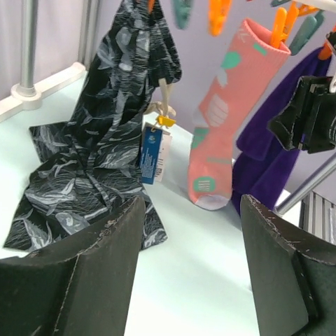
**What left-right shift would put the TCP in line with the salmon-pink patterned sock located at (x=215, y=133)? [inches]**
About 1.5 in right.

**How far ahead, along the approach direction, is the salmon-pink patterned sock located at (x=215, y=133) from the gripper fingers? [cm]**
The salmon-pink patterned sock located at (x=215, y=133): 26.5 cm.

